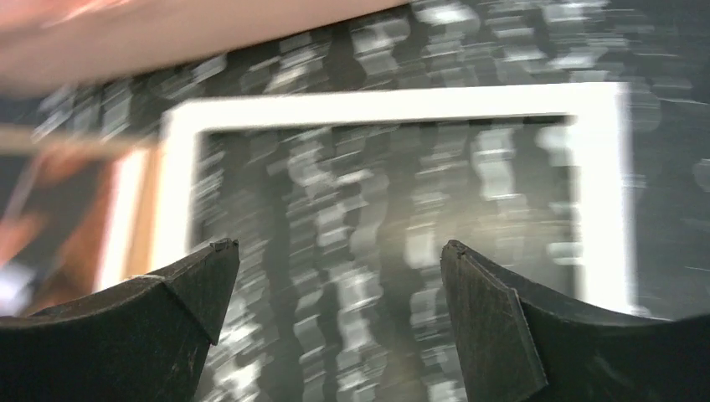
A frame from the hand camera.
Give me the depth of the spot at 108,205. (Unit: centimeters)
32.7 centimeters

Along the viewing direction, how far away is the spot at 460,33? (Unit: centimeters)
28.1 centimeters

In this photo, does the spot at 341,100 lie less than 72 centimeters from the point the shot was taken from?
Yes

